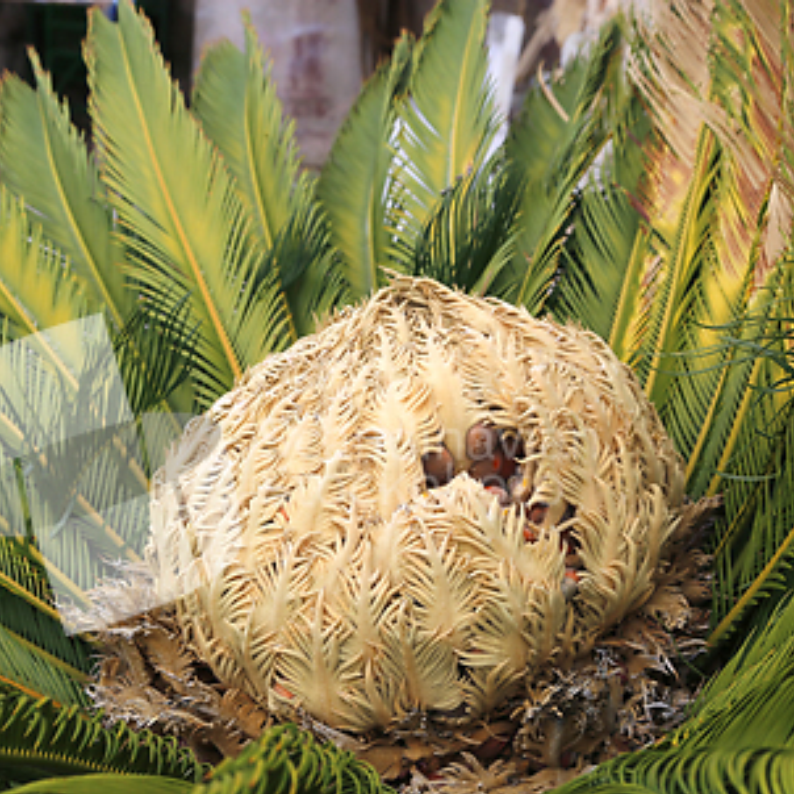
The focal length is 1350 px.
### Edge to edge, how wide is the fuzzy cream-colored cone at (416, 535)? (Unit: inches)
I'd put it at 14 in.

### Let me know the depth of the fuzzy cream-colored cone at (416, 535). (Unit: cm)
Close to 82 cm.

